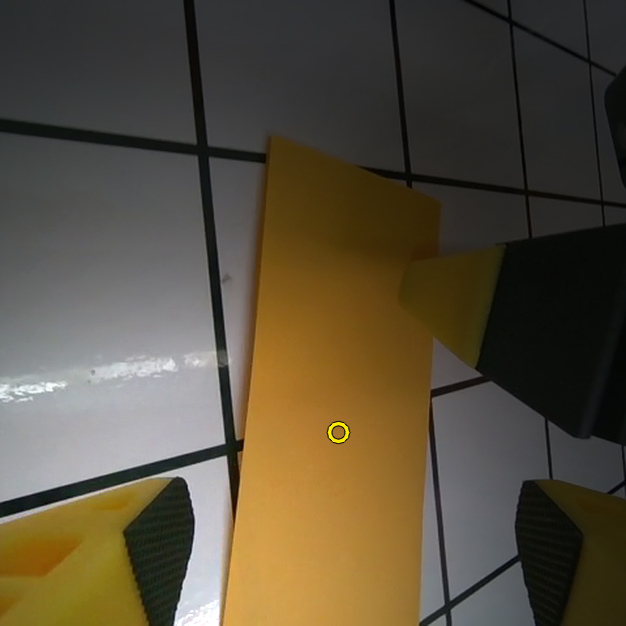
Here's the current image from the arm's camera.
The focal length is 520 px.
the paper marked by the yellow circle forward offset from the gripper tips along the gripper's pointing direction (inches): 3.6
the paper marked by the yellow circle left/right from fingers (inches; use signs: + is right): -0.2
